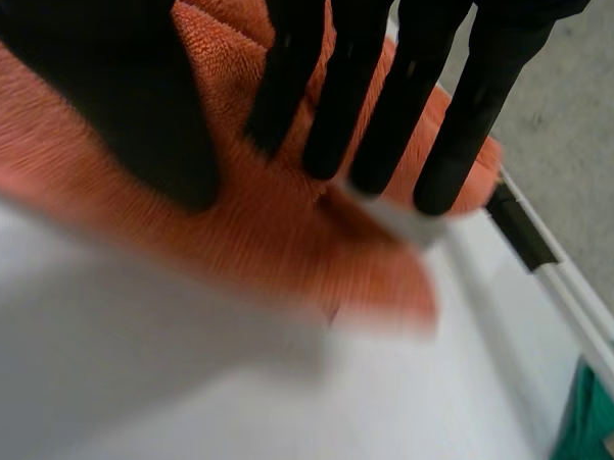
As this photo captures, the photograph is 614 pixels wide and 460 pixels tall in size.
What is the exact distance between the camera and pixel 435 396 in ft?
0.733

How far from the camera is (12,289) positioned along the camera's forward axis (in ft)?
0.412

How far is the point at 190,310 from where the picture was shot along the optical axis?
0.159 meters

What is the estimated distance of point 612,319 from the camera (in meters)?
0.556

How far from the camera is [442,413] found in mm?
220

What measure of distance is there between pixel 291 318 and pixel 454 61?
23.30 inches

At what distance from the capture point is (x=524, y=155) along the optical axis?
59.8 cm

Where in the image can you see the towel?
(283, 236)

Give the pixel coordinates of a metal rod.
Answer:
(551, 277)

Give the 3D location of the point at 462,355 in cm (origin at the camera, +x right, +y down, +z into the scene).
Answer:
(10.0, 8.1, 26.2)

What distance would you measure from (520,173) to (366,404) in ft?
1.760

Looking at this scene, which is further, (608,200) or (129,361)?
(608,200)

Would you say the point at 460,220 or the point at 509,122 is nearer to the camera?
the point at 460,220

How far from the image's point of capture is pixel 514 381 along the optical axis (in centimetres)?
28.5

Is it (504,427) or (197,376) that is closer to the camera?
(197,376)

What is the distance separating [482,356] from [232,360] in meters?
0.193

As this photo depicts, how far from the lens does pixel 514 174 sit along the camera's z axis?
0.611 m

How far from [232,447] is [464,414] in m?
0.149

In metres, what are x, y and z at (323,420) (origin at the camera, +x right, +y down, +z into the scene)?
(0.007, 0.080, 0.170)
